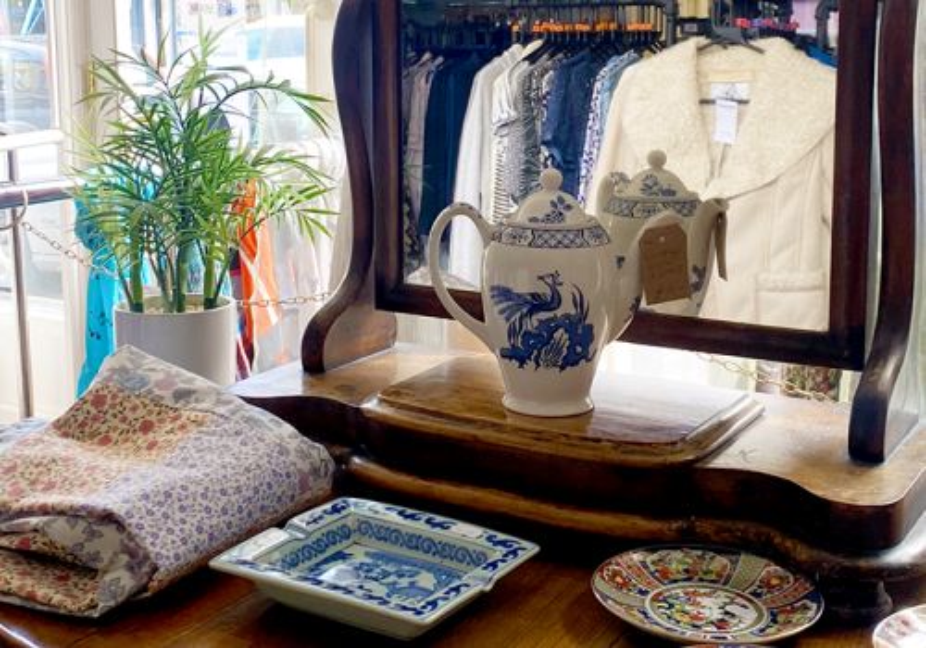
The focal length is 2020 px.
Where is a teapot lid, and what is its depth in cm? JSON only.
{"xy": [550, 221], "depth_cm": 183.4}
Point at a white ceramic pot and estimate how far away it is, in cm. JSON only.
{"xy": [547, 297], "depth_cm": 183.0}
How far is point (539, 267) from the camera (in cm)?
182.6
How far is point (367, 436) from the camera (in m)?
1.966
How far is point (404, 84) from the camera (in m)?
2.082
